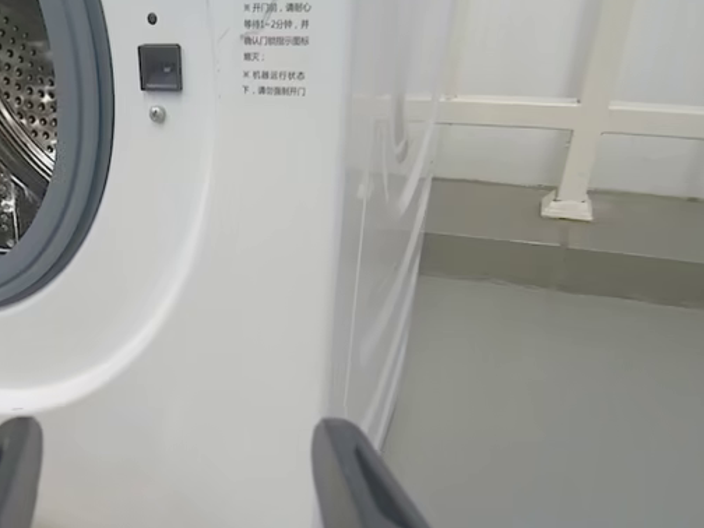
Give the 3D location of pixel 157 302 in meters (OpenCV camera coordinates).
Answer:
(-0.106, 0.021, 0.376)

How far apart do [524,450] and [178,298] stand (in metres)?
0.543

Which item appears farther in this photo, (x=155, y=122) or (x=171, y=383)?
(x=171, y=383)

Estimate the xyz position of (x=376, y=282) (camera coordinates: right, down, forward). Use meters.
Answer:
(0.014, 0.012, 0.450)

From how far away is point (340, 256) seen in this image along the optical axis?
336mm

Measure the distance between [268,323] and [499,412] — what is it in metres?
0.559

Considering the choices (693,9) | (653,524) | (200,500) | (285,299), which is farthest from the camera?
(693,9)

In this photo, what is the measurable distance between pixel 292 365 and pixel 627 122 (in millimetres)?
874

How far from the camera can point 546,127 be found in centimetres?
120.6

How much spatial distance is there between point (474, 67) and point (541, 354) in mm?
459

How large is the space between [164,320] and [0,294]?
5.09 inches

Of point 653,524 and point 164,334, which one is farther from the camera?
point 653,524

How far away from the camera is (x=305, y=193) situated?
321 millimetres

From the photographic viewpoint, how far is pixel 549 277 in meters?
1.139

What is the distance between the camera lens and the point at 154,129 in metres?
0.340

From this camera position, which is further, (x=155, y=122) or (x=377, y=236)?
(x=377, y=236)

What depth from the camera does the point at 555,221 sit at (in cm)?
118.5

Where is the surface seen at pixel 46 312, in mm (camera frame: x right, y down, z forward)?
(-190, 29, 410)

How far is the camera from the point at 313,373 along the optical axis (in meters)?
0.361

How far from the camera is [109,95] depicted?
1.105 feet

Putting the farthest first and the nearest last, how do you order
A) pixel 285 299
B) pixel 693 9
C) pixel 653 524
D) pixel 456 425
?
pixel 693 9, pixel 456 425, pixel 653 524, pixel 285 299

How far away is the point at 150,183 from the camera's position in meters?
0.353

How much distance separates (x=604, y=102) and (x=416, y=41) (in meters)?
0.716
